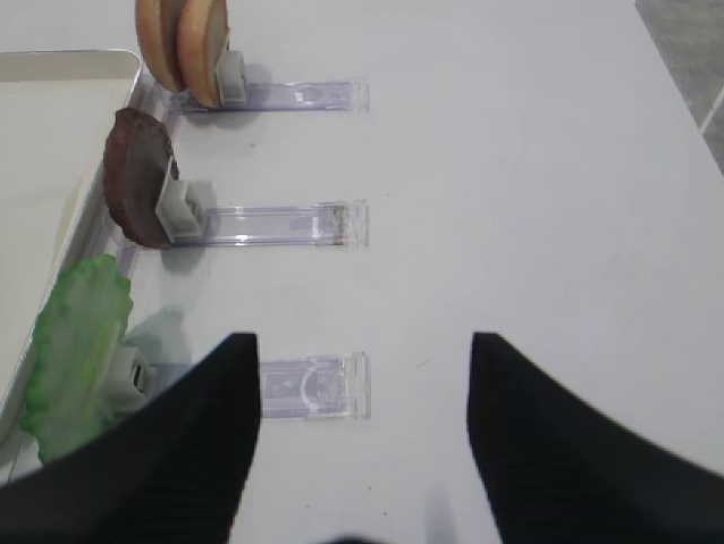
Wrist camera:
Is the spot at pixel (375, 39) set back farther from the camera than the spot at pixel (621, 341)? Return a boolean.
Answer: True
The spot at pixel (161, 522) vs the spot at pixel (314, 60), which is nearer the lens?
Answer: The spot at pixel (161, 522), I think.
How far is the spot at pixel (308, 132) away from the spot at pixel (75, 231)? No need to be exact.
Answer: Somewhere around 7 in.
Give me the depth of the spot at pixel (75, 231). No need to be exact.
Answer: 13 in from the camera.
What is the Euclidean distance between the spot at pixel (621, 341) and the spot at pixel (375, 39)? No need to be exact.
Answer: Somewhere around 13 in.
